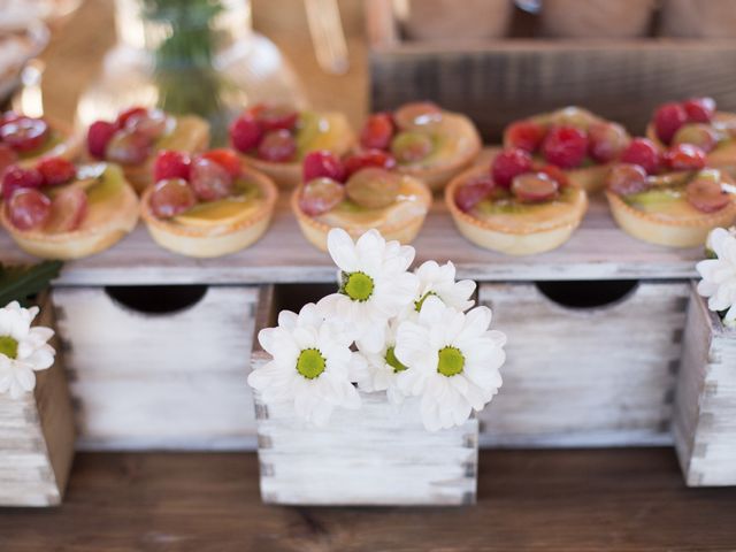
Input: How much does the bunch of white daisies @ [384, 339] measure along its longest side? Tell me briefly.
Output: Estimated 12.4 cm.
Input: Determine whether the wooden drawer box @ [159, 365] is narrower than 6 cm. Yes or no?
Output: No.
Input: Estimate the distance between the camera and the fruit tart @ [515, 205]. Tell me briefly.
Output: Close to 85.0 cm.
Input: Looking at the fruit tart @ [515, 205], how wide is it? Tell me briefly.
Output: I'd say 8.0 cm.
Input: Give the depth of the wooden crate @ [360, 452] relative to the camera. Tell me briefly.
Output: Approximately 82.2 cm.
